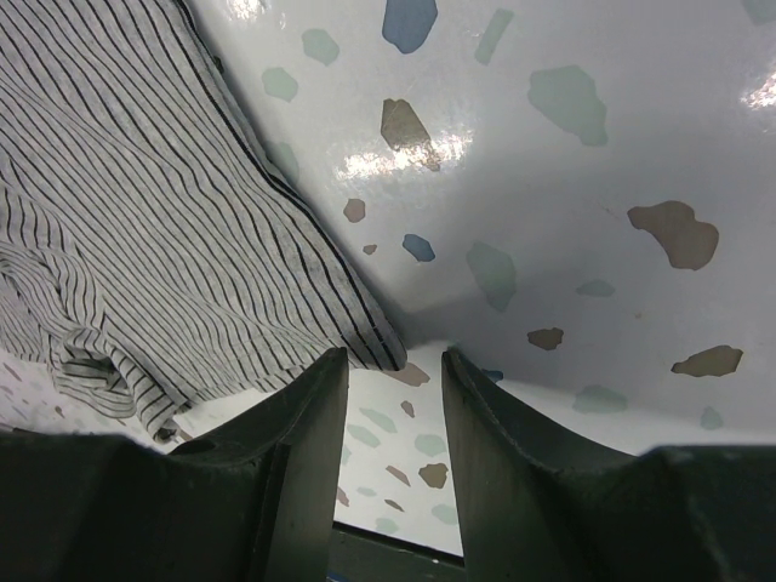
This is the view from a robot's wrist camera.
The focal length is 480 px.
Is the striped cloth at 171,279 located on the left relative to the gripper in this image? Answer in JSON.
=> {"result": true}
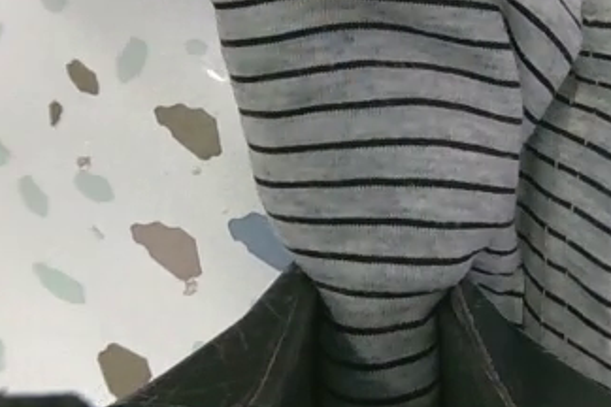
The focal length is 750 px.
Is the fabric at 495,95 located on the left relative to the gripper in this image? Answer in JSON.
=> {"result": false}
